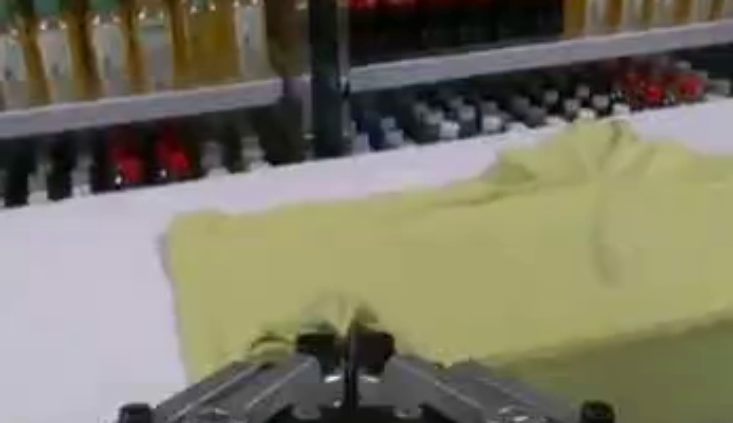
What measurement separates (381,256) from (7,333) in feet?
0.786

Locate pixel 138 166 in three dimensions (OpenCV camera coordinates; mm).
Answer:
(-369, -73, 1093)

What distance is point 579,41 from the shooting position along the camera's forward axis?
1240mm

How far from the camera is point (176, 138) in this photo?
117.8 centimetres

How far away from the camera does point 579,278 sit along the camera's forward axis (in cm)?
45.6

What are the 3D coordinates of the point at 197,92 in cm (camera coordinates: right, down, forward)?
(-25.9, -18.3, 104.0)

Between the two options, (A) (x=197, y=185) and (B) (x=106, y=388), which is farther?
(A) (x=197, y=185)

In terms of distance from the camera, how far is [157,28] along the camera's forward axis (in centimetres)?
100.8

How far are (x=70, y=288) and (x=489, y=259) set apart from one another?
0.277 m

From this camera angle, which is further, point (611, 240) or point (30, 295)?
point (611, 240)

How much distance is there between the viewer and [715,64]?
1.577m

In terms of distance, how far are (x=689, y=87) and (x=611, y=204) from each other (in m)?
0.966

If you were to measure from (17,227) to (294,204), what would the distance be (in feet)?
0.706

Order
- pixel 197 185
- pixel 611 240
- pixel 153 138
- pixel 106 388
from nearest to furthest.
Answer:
pixel 106 388, pixel 611 240, pixel 197 185, pixel 153 138

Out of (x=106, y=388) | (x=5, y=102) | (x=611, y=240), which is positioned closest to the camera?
(x=106, y=388)

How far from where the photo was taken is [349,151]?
3.578 ft

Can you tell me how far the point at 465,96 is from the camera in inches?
56.38

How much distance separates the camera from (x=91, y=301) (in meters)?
0.431

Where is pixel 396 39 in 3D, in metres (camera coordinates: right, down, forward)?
(0.047, -0.288, 1.160)

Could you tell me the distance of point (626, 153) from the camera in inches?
24.91

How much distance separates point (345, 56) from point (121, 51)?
1.100 ft

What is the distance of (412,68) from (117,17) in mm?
473

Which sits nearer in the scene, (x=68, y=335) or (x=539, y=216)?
(x=68, y=335)
